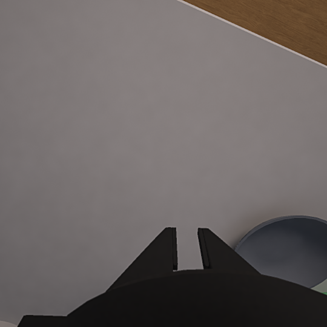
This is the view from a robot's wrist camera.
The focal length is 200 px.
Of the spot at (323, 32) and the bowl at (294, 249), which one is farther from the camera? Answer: My answer is the spot at (323, 32).
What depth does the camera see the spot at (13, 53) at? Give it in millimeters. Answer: The depth is 179 millimeters.
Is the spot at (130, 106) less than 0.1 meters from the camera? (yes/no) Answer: No.
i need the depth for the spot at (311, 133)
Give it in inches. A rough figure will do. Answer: Roughly 8 inches from the viewpoint.
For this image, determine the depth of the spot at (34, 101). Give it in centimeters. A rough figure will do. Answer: 20 centimeters.
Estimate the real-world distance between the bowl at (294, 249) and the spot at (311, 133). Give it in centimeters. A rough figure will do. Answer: Approximately 15 centimeters.
